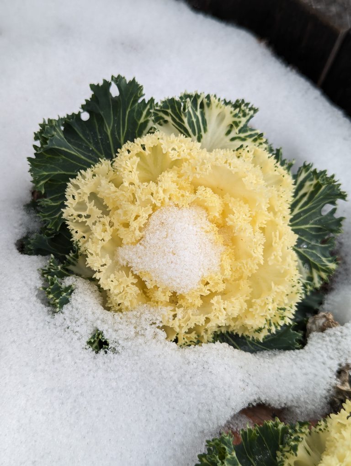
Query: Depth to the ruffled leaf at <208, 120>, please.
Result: ~58 cm
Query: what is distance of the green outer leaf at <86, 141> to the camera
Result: ~59 cm
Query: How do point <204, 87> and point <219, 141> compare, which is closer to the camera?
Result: Point <219, 141>
